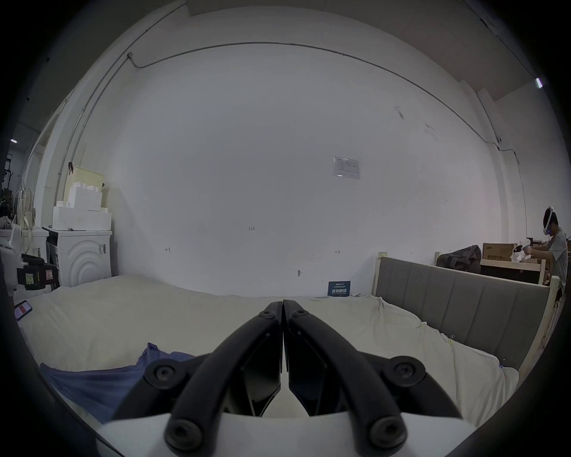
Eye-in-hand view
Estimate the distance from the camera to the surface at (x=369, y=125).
Close to 1216 millimeters.

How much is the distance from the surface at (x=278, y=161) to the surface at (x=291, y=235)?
They're about 533 millimeters apart.

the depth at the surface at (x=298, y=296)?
The camera is 1117 millimeters from the surface at (x=298, y=296).

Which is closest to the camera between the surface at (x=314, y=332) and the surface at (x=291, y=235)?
the surface at (x=314, y=332)

